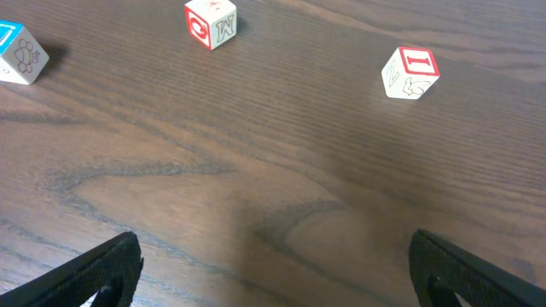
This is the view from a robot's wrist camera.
(1) Roughly how far is the point at (x=507, y=140) from the point at (x=168, y=63) in the actual scene?
Solution: ~29.6 centimetres.
(2) Roughly how far is the point at (x=318, y=25) from the point at (x=475, y=240) in the actual scene?
Solution: ~22.5 centimetres.
(3) Roughly how far is the point at (x=441, y=153) from the point at (x=531, y=237) in the actual scene?
Solution: ~8.4 centimetres.
(4) What's the range from the camera to the point at (x=168, y=63)?
Solution: ~22.9 centimetres.
(5) How far off is the point at (x=252, y=147) from whoever took this picture?
Solution: ~20.6 centimetres.
